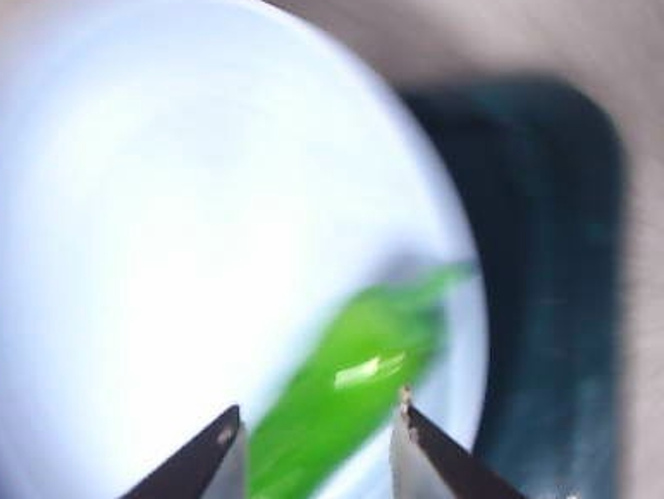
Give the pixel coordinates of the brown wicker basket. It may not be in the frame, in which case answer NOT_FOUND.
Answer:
NOT_FOUND
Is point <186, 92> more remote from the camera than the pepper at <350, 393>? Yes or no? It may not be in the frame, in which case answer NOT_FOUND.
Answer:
Yes
